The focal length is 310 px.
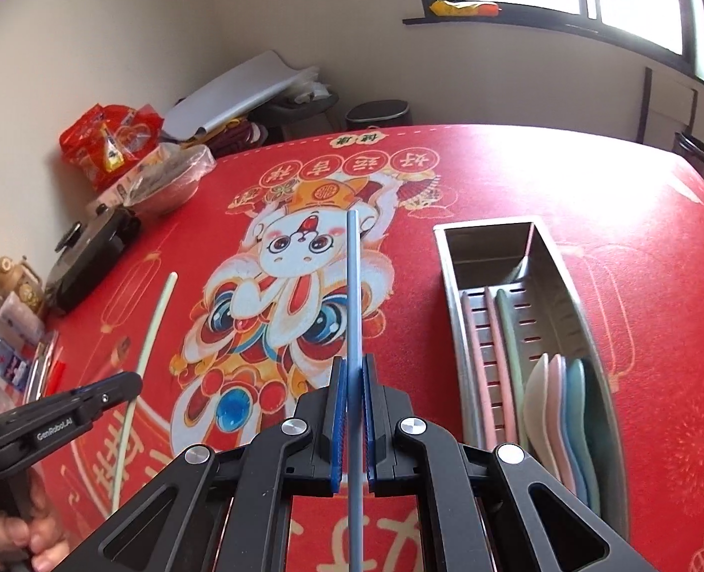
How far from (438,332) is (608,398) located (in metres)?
0.136

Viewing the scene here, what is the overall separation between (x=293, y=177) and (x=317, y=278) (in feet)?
0.775

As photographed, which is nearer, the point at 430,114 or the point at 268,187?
the point at 268,187

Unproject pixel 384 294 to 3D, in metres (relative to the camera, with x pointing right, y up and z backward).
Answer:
(0.028, -0.007, -0.265)

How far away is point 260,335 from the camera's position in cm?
26.7

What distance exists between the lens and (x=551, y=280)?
0.204 meters

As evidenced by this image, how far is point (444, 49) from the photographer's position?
2.792ft

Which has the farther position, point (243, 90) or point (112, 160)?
point (243, 90)

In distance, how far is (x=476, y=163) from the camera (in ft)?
1.229

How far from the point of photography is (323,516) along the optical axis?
15.7cm

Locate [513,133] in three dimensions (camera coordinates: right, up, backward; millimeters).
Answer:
(269, 256, -420)

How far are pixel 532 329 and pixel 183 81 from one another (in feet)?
4.120

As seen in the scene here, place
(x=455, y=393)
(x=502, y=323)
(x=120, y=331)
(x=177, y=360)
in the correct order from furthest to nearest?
(x=120, y=331) > (x=177, y=360) > (x=502, y=323) > (x=455, y=393)

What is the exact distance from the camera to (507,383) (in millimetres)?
184

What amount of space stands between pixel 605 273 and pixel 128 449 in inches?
19.11

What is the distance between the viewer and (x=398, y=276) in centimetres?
27.6

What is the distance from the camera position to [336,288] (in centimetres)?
28.3

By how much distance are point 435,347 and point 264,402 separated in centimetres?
13.8

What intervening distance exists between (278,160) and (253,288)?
31.5cm

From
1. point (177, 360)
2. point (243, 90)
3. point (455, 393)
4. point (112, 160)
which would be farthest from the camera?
point (243, 90)

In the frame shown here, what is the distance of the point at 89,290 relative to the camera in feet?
1.360

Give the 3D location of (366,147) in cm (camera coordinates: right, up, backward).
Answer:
(2.4, 22.7, -47.1)

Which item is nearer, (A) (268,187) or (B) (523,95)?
(A) (268,187)
